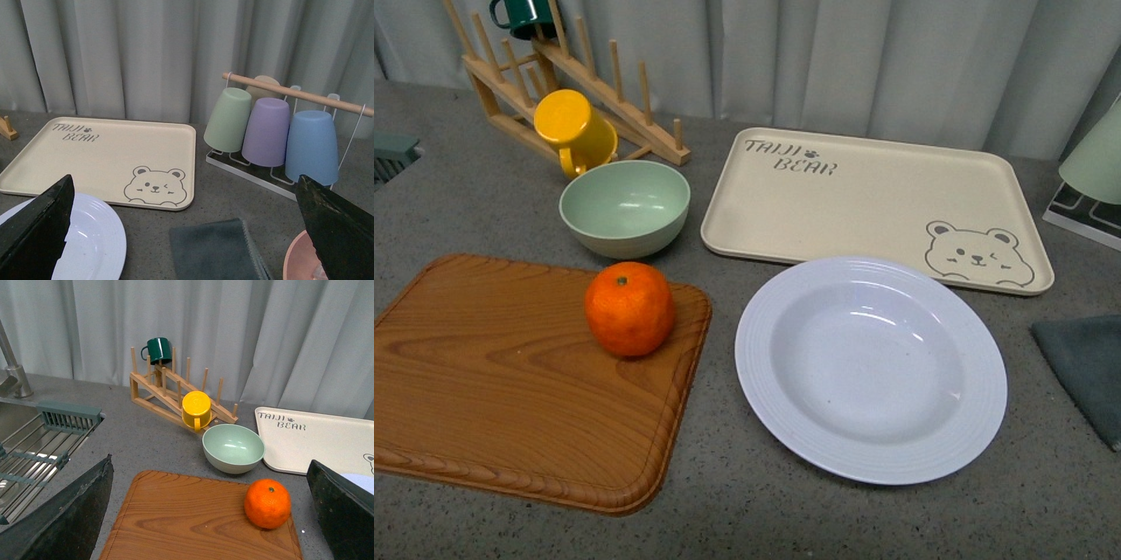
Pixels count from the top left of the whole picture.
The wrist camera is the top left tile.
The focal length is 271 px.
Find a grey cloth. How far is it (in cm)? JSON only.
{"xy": [215, 250], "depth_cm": 38.9}
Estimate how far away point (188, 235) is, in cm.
41.4
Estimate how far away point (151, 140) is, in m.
0.658
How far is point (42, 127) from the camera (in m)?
0.710
